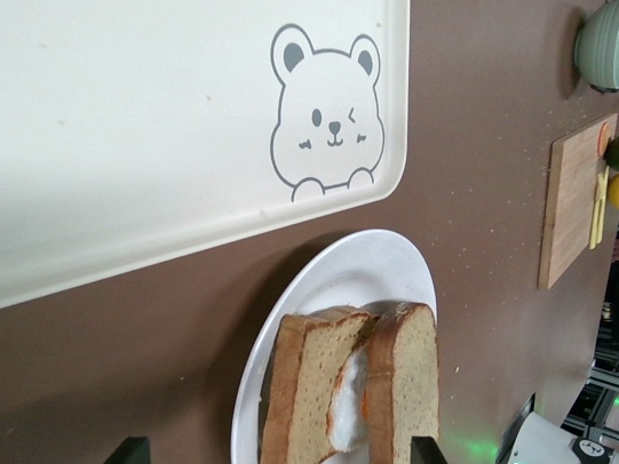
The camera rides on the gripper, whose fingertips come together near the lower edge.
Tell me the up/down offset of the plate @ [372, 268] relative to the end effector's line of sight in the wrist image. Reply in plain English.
In the eye-in-hand camera, the up/down gap between the gripper's aim and the plate @ [372, 268] is 5.6 cm up.

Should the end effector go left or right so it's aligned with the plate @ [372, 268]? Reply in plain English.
In this image, the plate @ [372, 268] sits on the gripper's right.

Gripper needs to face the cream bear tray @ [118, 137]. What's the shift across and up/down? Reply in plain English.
The in-plane displacement between the gripper axis and the cream bear tray @ [118, 137] amounts to 7.3 cm to the left and 12.1 cm up.

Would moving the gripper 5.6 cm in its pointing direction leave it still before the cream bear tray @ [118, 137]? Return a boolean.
False

